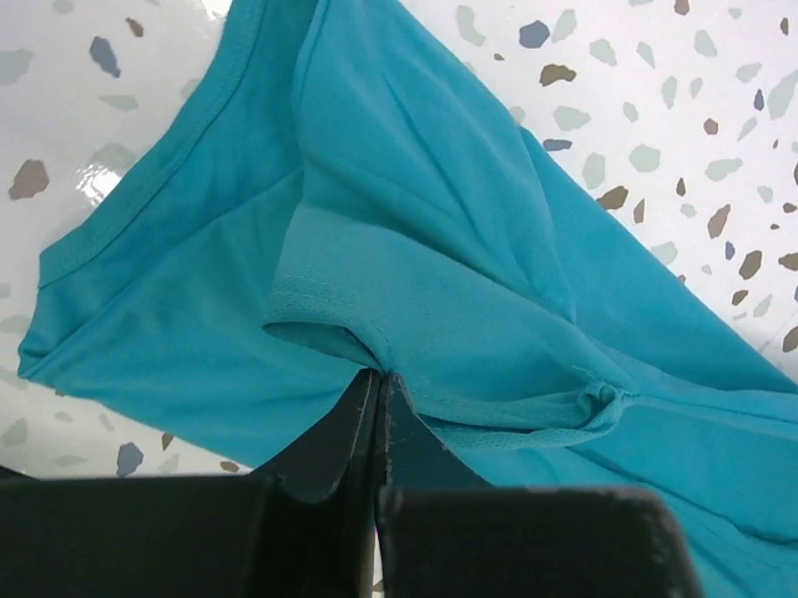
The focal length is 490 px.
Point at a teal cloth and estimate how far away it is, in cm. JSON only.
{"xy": [342, 211], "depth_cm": 21.9}
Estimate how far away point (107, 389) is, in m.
0.236
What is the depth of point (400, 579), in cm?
2.9
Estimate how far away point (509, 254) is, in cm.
23.0
